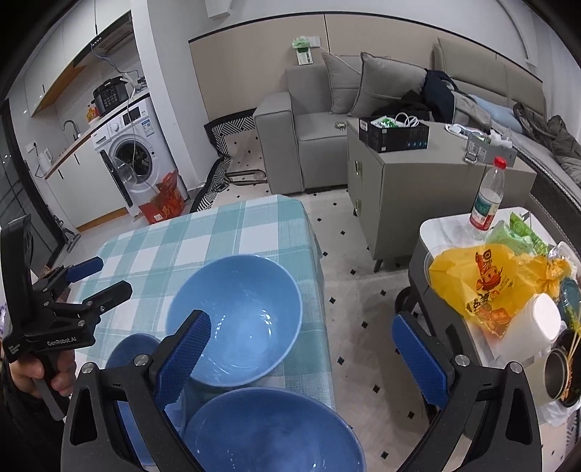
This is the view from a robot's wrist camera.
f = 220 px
Q1. Along the viewing direction, how far away is the grey sofa @ (319,121)? (in millimetres) Tell me briefly.
A1. The grey sofa @ (319,121) sits about 1191 mm away.

Q2. Which object lies further away from the lens, the washing machine @ (134,155) or the small bowl @ (127,352)? Tell me briefly.
A2. The washing machine sits farther back.

Q3. I'm checking: the point at (345,116) further than 500 mm from the camera? Return a boolean.
A3. True

Q4. what depth is the point at (490,246) at
(in millimetres) Tell me briefly.
A4. The point at (490,246) sits about 379 mm away.

Q5. What's the as-the-crow-flies distance from the point at (443,318) to the point at (236,360)? (in millimetres) Tell me briefly.
A5. Around 442 mm, point to point.

Q6. Find the depth of the point at (447,93). (in millimetres) Tell me briefly.
A6. I'd estimate 812 mm.

